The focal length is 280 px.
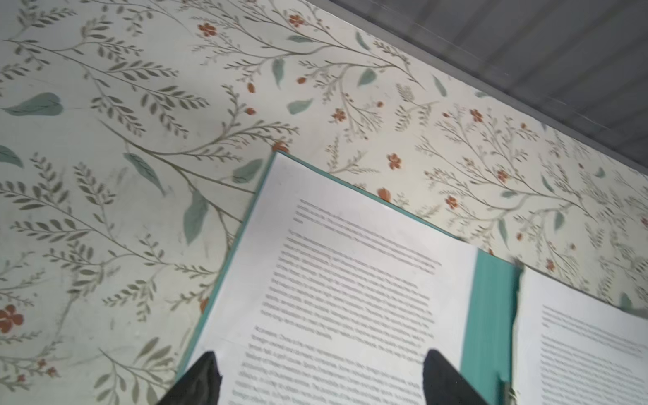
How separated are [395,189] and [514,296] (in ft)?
0.523

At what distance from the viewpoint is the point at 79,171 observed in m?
0.193

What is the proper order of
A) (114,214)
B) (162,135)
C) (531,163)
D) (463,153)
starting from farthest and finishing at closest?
(531,163)
(463,153)
(162,135)
(114,214)

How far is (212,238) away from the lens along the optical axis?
8.19 inches

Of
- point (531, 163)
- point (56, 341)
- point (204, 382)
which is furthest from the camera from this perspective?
point (531, 163)

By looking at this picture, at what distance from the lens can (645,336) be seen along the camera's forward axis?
1.084ft

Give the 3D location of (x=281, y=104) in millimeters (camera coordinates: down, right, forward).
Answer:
(-86, -40, 264)

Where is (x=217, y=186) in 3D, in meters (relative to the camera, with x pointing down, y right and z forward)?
(-0.012, -0.085, 0.221)

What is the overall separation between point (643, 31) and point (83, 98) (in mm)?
555

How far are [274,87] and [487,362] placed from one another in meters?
0.308

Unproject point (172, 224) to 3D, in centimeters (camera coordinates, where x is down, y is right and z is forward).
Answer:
(1.5, -11.1, 20.2)

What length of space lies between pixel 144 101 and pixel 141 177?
0.061 metres

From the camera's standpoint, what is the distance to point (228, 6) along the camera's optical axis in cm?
27.6

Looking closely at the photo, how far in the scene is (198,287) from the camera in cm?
19.5

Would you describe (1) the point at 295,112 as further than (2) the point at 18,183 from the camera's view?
Yes

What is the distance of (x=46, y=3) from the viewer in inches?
8.63

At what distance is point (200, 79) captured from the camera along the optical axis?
0.244 metres

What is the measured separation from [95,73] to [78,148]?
6.1cm

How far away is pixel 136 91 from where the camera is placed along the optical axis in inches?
8.76

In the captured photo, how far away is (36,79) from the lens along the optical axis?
0.659ft

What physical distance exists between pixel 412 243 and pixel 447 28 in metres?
0.273

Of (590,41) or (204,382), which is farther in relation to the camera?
(590,41)
